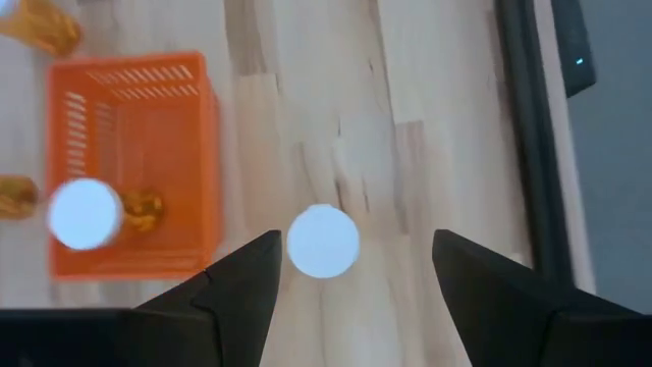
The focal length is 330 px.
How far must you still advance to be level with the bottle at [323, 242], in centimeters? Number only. 8.4
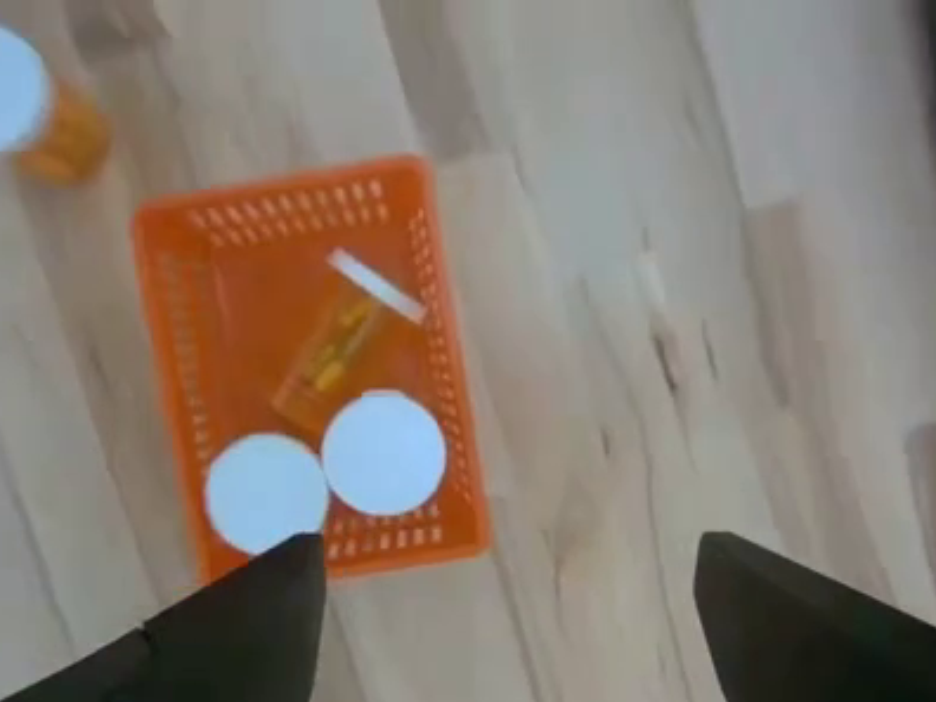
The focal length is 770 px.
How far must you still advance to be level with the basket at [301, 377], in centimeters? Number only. 23.2
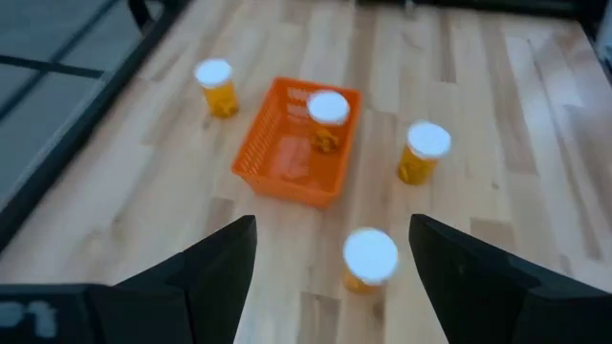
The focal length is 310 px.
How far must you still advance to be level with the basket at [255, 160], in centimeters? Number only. 24.9
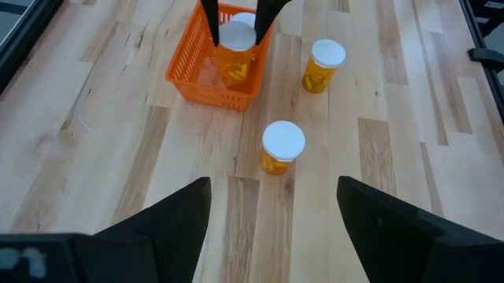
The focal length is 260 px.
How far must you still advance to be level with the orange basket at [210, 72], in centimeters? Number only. 29.8
